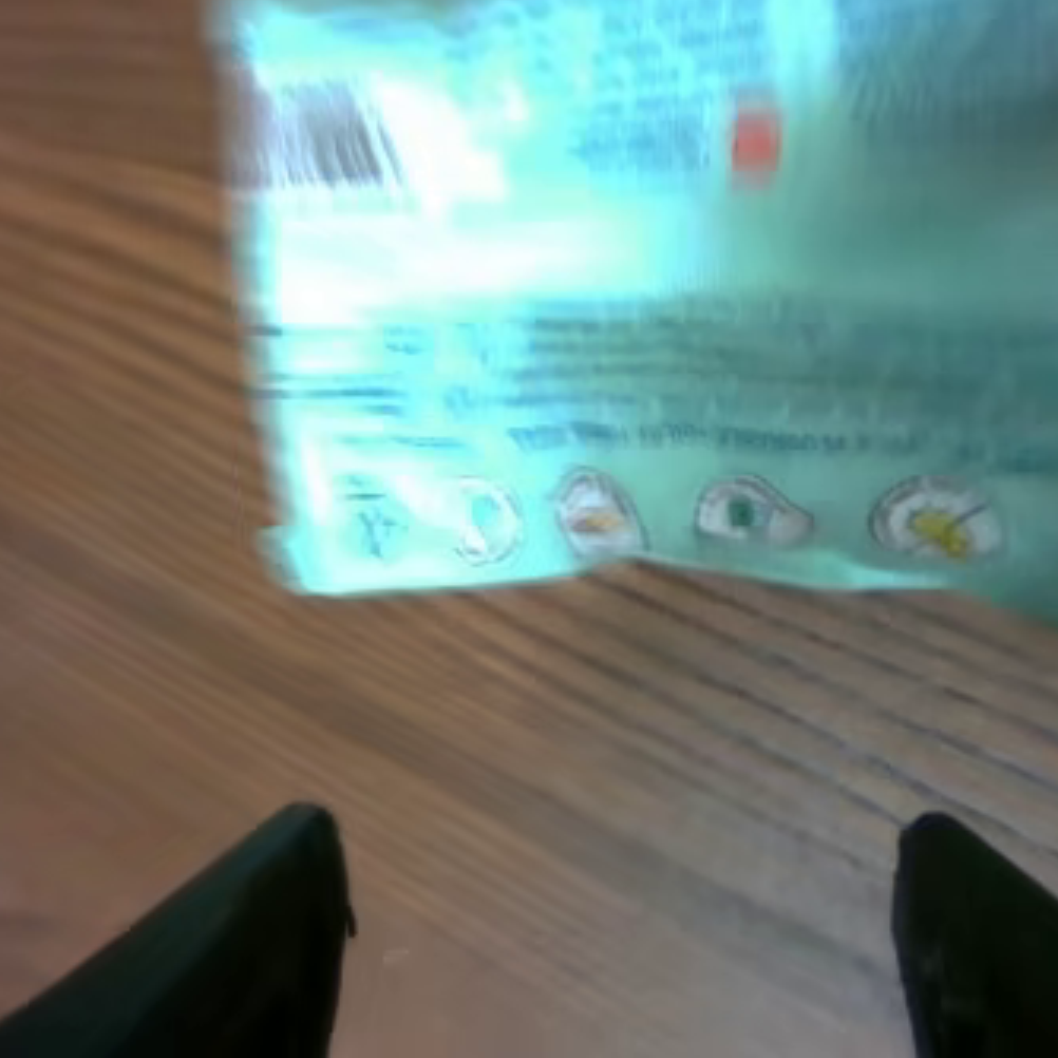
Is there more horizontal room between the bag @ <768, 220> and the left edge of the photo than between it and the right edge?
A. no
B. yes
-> B.
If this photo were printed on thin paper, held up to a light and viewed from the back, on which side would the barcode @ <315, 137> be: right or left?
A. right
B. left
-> A.
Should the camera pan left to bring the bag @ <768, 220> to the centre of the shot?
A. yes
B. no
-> B.
